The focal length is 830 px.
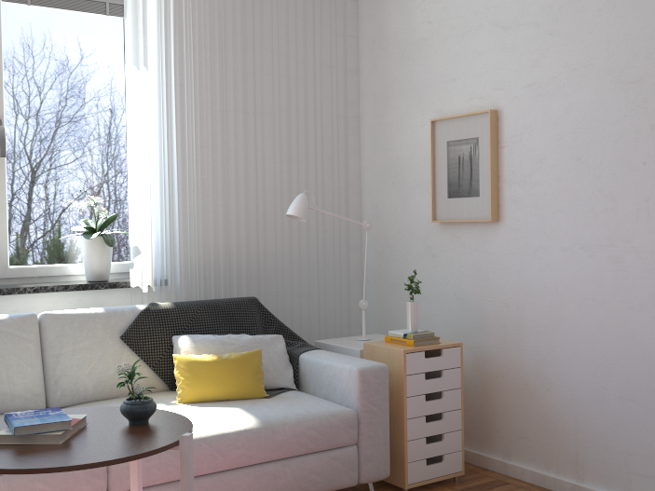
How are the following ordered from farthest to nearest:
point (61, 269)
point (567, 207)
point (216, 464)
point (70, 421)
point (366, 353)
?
point (61, 269)
point (366, 353)
point (567, 207)
point (216, 464)
point (70, 421)

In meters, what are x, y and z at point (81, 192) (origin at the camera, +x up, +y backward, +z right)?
(0.27, -4.17, -1.23)

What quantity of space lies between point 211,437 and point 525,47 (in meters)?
2.18

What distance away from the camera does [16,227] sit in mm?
4005

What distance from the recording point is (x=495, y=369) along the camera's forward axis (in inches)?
155

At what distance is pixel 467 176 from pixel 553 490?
59.1 inches

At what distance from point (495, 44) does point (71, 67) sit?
208 centimetres

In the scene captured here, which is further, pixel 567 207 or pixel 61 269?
pixel 61 269

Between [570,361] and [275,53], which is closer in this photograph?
[570,361]

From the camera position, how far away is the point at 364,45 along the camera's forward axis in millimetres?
4733

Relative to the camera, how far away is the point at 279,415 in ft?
10.7

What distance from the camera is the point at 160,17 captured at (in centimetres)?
402

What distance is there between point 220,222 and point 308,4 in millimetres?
1302

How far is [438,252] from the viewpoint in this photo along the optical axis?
4250mm

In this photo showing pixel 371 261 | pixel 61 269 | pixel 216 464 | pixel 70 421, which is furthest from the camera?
pixel 371 261

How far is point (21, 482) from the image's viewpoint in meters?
2.68

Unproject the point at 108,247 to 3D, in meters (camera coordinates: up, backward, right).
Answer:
(-0.01, -4.04, -1.06)

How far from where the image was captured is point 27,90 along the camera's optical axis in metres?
4.03

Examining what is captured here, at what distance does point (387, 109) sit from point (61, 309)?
201 centimetres

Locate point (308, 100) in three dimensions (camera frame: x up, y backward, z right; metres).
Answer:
(0.80, -4.53, -0.10)

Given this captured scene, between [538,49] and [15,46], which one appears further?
[15,46]

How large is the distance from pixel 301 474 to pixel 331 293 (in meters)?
1.49

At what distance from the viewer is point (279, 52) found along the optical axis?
174 inches
